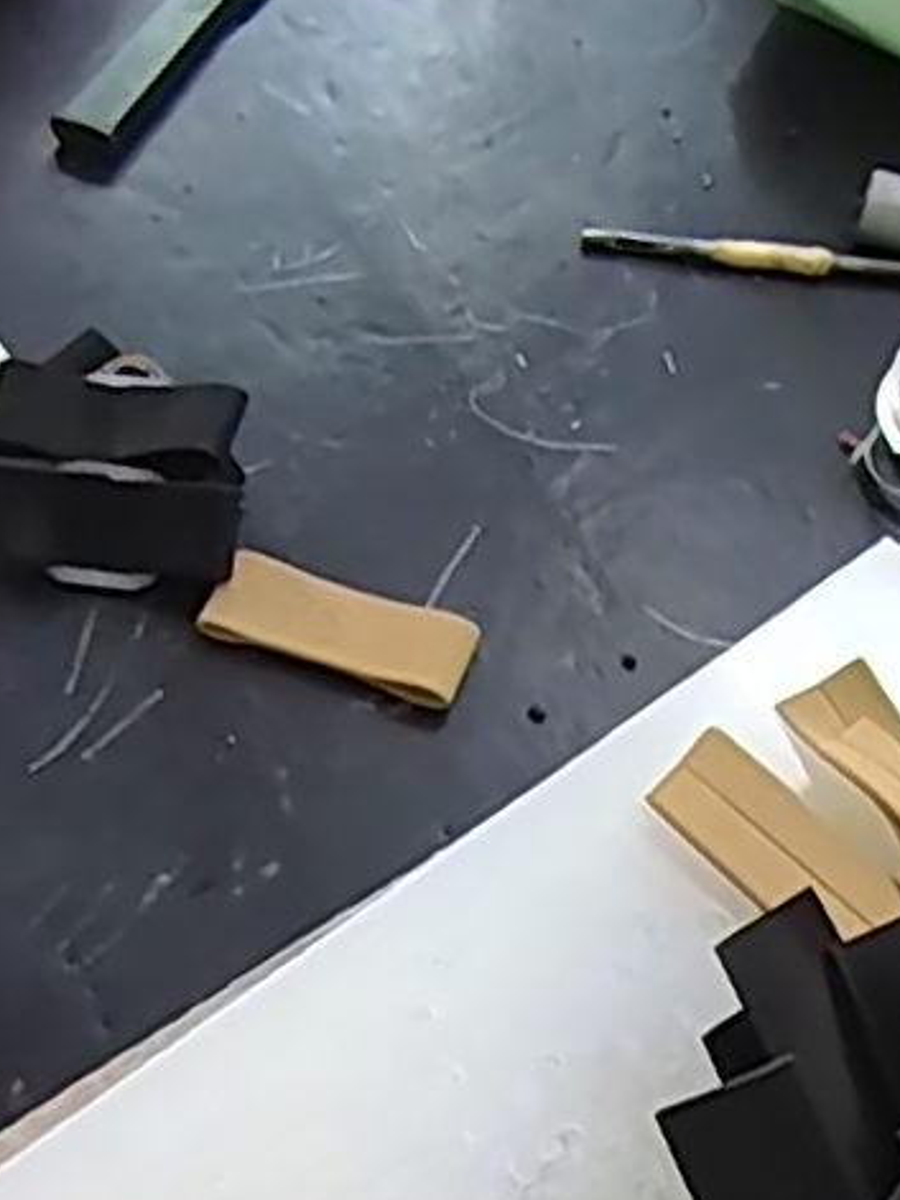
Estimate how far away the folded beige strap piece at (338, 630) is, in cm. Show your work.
Edges: (216, 587), (469, 670)
True size ≈ 6.0 cm
Apparent size = √((469 - 216)² + (670 - 587)²) = 266 px
Focal length ≈ 1490 px
Distance from the camera = focal length × true size / apparent size = 1490 × 6.0 / 266 = 33.6 cm
